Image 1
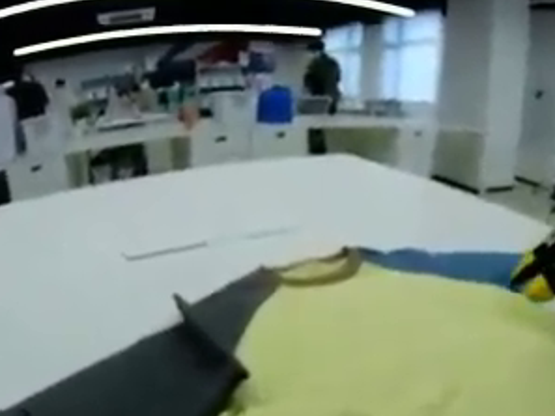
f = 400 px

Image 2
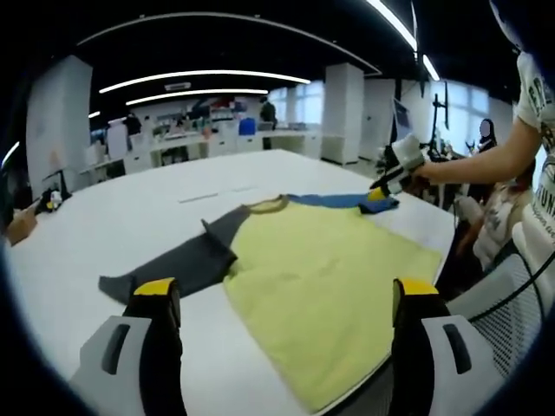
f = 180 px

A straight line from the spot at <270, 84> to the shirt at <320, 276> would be 6.432 metres long.
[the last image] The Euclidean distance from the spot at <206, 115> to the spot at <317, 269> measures 5.870 metres.
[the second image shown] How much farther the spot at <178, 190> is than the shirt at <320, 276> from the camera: 0.286 metres.
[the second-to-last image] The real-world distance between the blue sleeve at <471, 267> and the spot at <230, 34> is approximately 5.859 metres.
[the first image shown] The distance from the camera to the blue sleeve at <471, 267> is 0.467 metres.
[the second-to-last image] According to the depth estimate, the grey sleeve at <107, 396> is 0.272 metres from the camera.
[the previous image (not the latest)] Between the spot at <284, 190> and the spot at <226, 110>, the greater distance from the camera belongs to the spot at <226, 110>.
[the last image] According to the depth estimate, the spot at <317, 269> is 0.293 metres from the camera.
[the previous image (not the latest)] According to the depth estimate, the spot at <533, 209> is 3.230 metres from the camera.
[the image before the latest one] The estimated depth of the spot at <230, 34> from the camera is 5.563 metres.
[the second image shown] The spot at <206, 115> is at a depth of 4.802 metres.
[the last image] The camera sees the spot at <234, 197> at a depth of 0.526 metres.
